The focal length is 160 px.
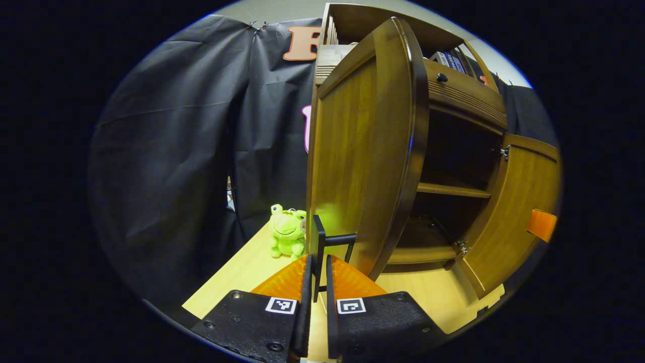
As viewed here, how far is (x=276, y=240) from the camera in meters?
0.239

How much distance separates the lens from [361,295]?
0.064 m

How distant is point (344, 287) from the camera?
7.5 centimetres

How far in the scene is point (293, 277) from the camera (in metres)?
0.088

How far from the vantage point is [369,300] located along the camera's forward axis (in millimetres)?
54

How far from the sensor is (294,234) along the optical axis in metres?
0.224

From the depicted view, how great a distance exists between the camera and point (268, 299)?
2.14 inches

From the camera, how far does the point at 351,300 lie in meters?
0.055
